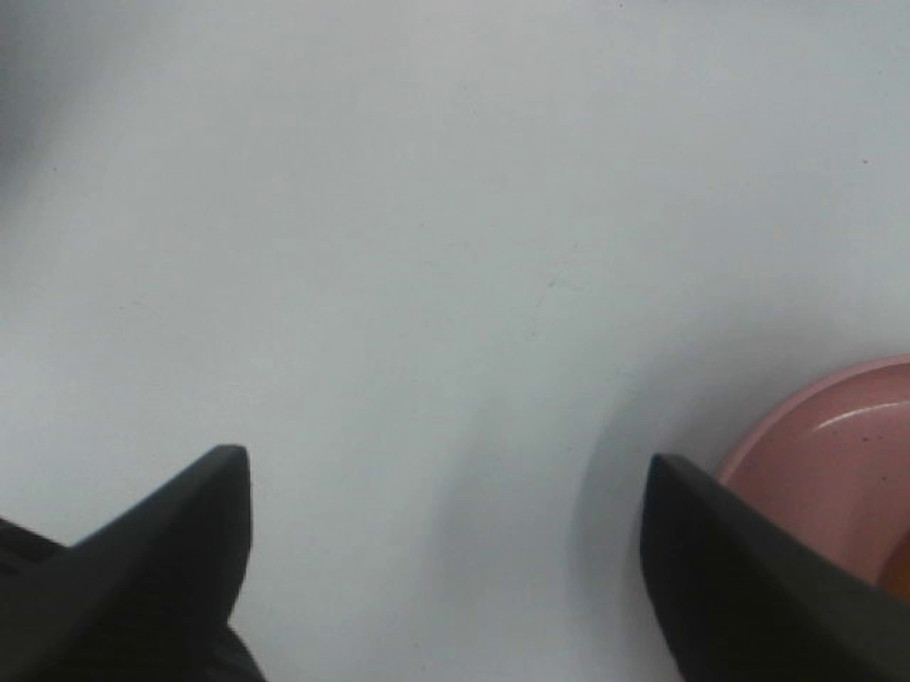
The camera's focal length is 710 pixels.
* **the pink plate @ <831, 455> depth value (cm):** 26.9
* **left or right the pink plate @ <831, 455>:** right
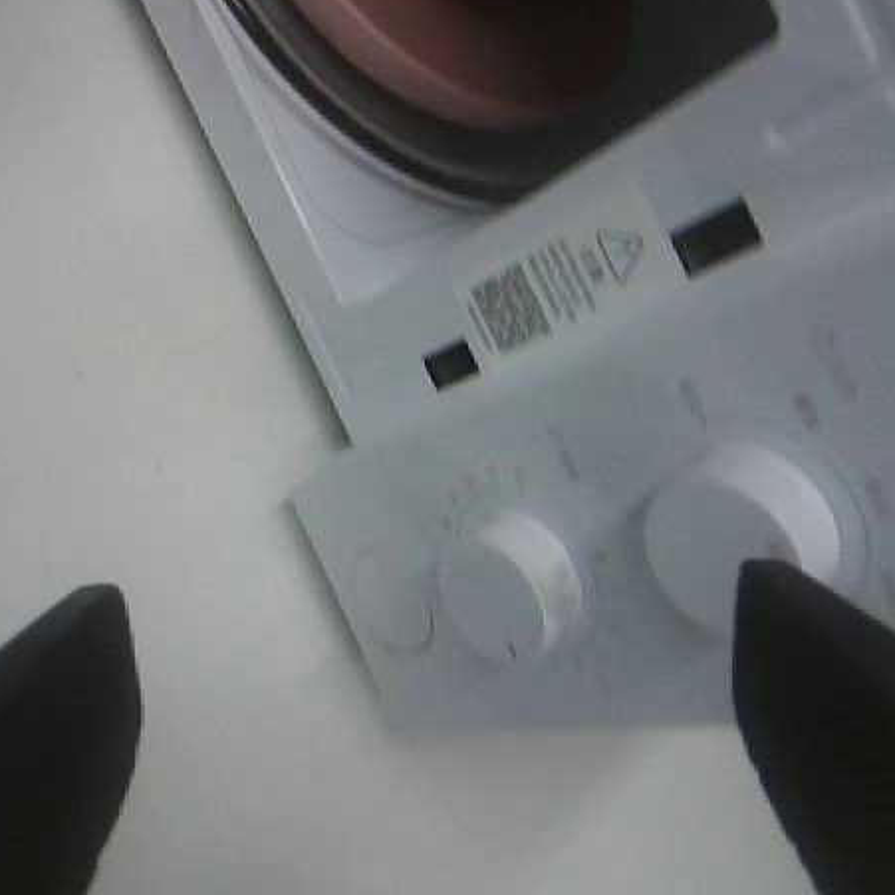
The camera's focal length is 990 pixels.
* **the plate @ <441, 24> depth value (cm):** 37.5
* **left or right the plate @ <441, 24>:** right
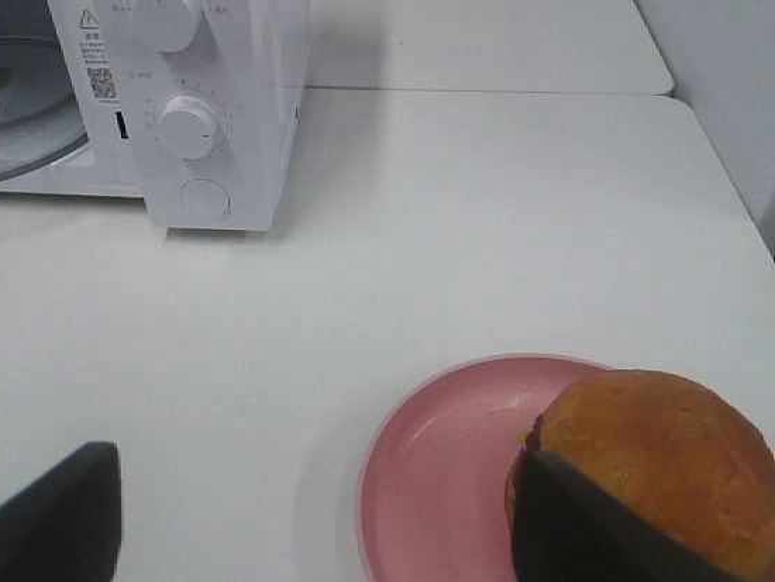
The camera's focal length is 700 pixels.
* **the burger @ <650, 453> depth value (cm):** 26.0
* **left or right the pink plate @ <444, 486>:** right
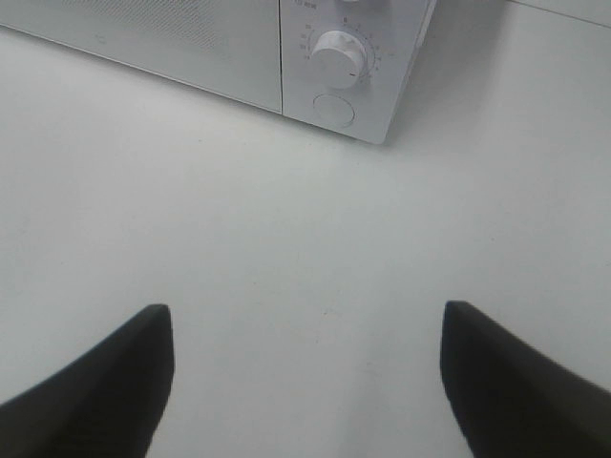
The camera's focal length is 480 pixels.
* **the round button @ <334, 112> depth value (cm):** 38.8
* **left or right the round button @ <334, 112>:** right
